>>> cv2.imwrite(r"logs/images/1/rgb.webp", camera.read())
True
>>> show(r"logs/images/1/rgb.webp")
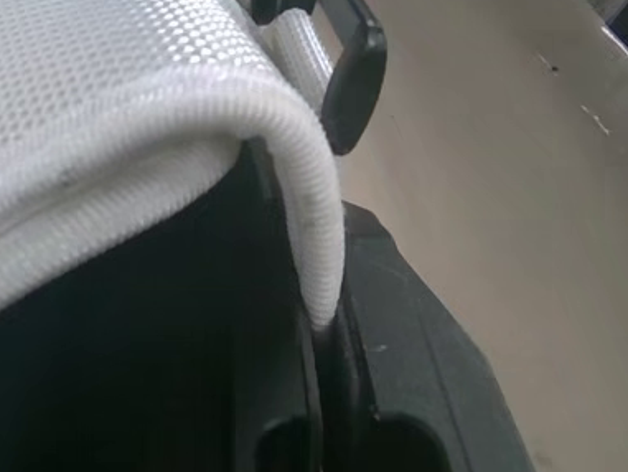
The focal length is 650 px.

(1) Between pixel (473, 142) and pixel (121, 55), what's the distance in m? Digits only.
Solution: 0.128
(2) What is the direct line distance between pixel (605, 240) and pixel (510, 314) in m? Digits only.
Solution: 0.034
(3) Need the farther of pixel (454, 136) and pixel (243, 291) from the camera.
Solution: pixel (454, 136)
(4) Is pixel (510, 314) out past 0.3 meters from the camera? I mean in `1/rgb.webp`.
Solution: no
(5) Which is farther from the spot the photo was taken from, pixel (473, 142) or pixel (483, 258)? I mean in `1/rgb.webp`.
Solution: pixel (473, 142)
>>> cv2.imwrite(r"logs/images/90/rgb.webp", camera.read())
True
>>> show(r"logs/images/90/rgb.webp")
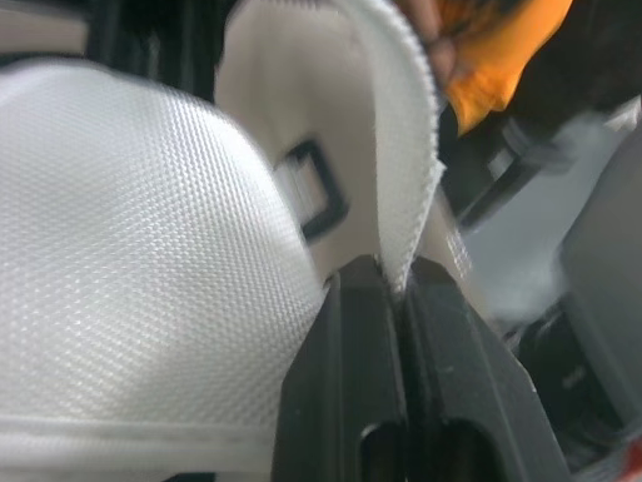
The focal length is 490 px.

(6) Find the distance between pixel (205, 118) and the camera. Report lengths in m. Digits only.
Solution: 0.115
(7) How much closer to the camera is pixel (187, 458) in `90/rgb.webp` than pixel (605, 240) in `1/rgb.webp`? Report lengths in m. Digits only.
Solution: 0.084
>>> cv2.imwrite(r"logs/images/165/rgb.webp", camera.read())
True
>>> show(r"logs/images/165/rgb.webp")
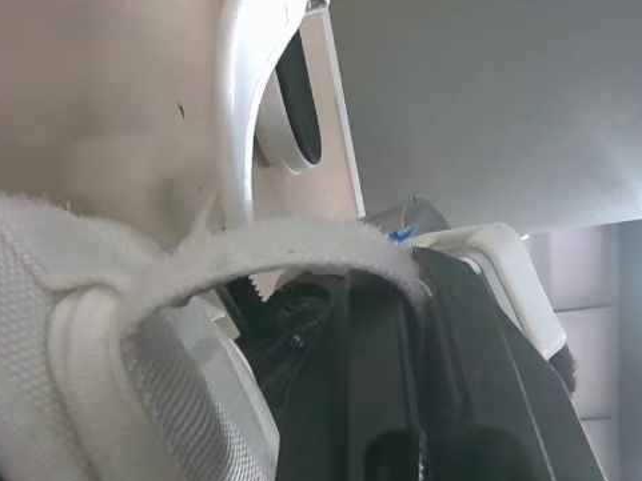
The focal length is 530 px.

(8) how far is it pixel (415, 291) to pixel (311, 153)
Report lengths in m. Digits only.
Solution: 0.307
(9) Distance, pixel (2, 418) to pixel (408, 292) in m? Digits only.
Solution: 0.053
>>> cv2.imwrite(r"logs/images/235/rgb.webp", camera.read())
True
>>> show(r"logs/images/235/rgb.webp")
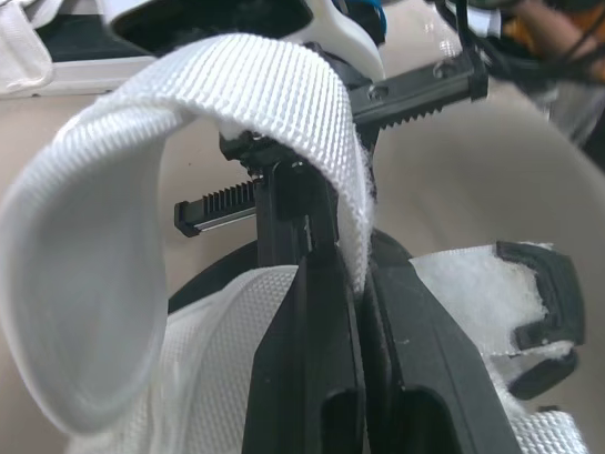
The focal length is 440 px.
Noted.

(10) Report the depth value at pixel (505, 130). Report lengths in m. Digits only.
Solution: 0.261
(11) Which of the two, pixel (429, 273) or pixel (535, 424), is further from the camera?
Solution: pixel (429, 273)
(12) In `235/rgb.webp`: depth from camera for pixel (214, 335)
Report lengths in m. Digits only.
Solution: 0.088
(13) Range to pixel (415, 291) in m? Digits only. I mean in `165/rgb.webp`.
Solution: 0.071
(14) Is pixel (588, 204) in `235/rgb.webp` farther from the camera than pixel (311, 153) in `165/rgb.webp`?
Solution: no
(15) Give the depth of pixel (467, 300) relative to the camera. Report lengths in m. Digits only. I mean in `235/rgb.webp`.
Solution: 0.093
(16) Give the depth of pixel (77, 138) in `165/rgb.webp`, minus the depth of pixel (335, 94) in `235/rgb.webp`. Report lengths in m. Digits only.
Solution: 0.095
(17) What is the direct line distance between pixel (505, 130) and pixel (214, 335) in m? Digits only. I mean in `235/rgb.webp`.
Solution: 0.237
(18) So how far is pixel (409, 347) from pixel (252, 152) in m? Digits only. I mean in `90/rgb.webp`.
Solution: 0.069
